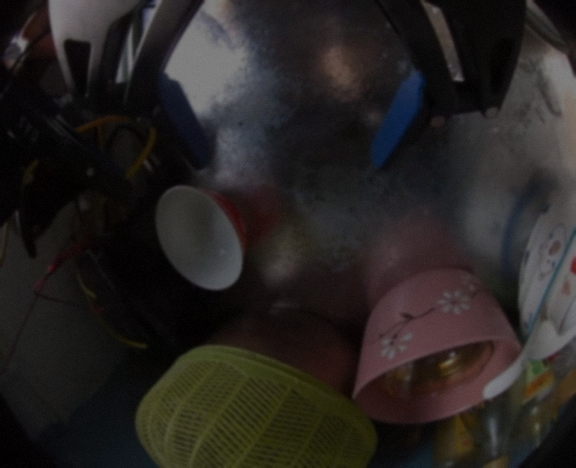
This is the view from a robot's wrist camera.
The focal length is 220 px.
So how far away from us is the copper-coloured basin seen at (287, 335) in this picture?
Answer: 20.0 cm.
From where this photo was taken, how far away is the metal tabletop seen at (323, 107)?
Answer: Maybe 16.2 cm.
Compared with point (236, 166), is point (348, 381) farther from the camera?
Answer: Nope
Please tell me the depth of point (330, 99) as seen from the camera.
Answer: I'd say 15.7 cm.
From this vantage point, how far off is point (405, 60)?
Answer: It's roughly 12.2 cm from the lens.
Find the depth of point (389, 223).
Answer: It's about 18.3 cm away.
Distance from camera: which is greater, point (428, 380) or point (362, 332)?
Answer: My answer is point (362, 332).
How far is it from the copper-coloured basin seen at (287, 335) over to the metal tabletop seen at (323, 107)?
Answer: Just about 21.0 cm.
